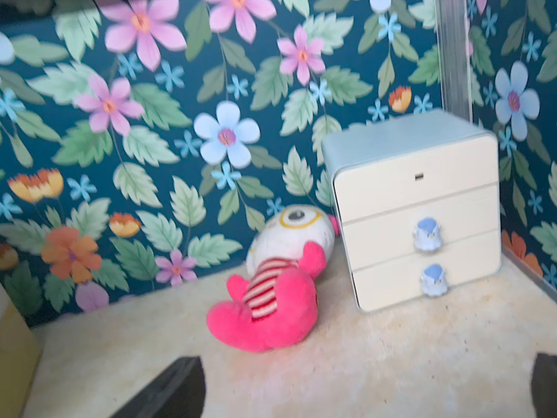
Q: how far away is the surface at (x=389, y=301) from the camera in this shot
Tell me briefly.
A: The camera depth at the surface at (x=389, y=301) is 388 mm.
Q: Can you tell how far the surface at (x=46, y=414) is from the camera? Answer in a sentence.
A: From where the picture was taken, the surface at (x=46, y=414) is about 431 mm away.
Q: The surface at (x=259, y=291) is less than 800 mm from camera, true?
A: yes
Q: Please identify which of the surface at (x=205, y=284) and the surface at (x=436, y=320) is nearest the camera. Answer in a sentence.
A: Comparing the surface at (x=205, y=284) with the surface at (x=436, y=320), the nearer to the camera is the surface at (x=436, y=320).
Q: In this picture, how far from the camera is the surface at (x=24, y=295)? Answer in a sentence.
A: The surface at (x=24, y=295) has a depth from the camera of 612 mm.
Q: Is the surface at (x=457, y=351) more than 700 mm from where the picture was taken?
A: no
